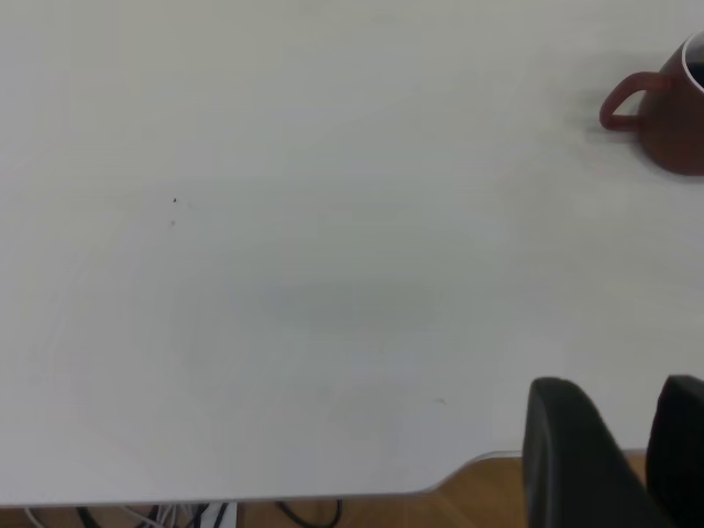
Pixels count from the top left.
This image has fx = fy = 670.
Find the depth of the surface at (333, 466). Answer in mm.

Approx. 449 mm

Tell me the distance between the camera and the surface at (103, 266). Answer in mm.

Approx. 511 mm

Say how far the surface at (410, 369) is from the red cup located at (666, 110). Answer in mm.

Approx. 275 mm

Can you tell how far the surface at (80, 369) is from the camera, in mm?

Approx. 477 mm

Distance of the surface at (548, 68) from the lens, in mm?

Approx. 593 mm

Is the red cup located at (666, 110) more than 1000 mm from where the picture was taken? Return a boolean.

False

Roughly how far is the surface at (205, 460) from the surface at (333, 466) in the actual scene, in mm?

Approx. 86 mm

Estimate the distance that separates the surface at (80, 369) and the surface at (548, 68). Answer in mm.

Approx. 452 mm

